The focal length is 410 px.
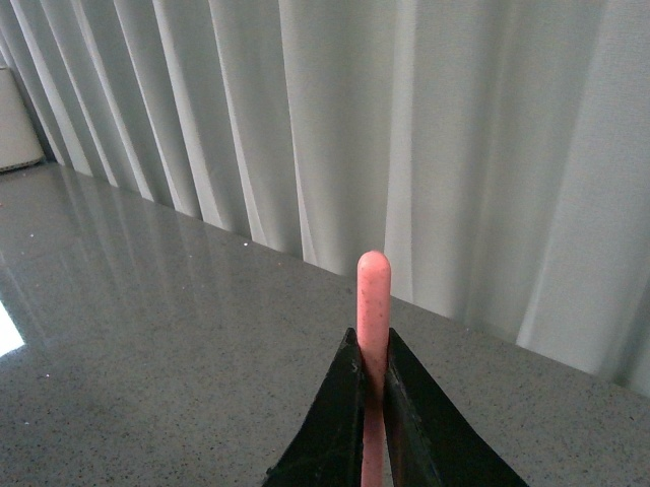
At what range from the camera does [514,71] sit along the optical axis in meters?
0.393

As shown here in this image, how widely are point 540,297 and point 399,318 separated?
0.602 feet

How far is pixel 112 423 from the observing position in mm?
420

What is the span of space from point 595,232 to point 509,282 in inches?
5.73

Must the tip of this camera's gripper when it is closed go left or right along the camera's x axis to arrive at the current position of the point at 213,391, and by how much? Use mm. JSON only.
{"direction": "left", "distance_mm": 132}

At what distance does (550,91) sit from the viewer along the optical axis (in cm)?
37.1

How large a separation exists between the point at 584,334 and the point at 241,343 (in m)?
0.399

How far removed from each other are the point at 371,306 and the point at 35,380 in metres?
0.557

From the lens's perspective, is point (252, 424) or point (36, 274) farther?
point (36, 274)

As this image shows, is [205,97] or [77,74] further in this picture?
[77,74]

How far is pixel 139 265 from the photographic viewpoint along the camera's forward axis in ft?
2.301

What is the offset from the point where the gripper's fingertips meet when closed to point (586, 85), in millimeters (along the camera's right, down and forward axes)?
(196, -150, 212)

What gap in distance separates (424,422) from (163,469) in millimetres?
385

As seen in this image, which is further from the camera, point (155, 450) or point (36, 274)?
point (36, 274)

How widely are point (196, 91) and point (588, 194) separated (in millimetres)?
547

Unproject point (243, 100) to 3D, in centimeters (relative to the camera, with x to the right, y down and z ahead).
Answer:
(-11.5, -20.8, 56.7)

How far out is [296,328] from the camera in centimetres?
54.2

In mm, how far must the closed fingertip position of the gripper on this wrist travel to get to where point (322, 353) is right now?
412

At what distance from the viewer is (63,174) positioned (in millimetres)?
1165

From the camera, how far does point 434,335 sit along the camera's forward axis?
0.519 metres

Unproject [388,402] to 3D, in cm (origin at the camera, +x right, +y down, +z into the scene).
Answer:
(1.2, 3.0, 8.0)

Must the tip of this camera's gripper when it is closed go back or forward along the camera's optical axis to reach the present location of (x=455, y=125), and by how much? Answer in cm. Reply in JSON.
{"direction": "forward", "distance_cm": 31.1}

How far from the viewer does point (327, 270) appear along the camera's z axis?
665mm

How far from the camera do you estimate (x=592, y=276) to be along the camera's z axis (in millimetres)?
400

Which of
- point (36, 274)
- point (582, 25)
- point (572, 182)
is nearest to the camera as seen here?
point (582, 25)

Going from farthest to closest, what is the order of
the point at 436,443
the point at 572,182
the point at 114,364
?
the point at 114,364, the point at 572,182, the point at 436,443

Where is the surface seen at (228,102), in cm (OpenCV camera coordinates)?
(-13.8, -20.7, 57.2)
